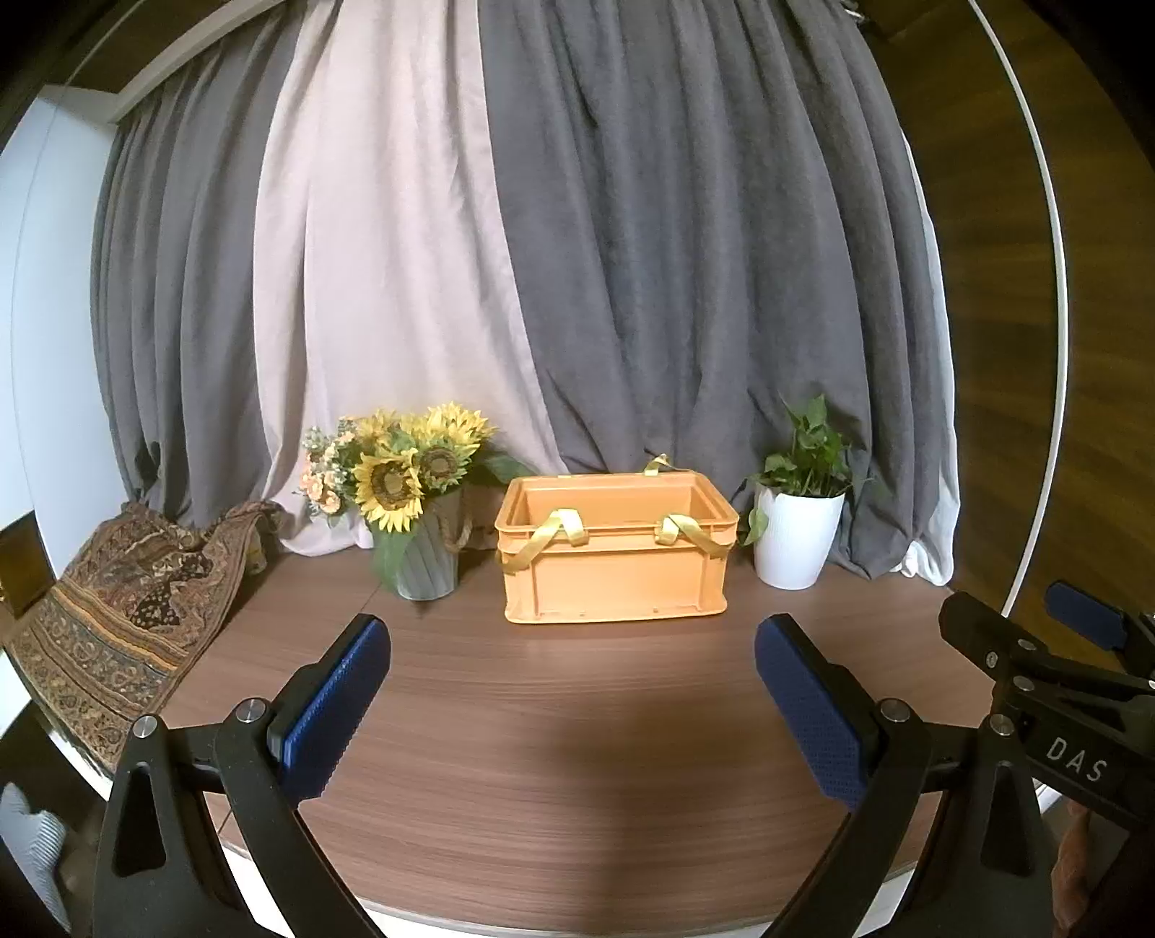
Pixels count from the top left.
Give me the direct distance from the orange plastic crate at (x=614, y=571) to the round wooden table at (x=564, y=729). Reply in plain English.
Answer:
Straight line: 20.3 centimetres.
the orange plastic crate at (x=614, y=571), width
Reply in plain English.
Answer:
Just about 28.6 centimetres.
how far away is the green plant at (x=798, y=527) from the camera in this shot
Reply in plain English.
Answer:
The green plant at (x=798, y=527) sits about 54.9 centimetres away.
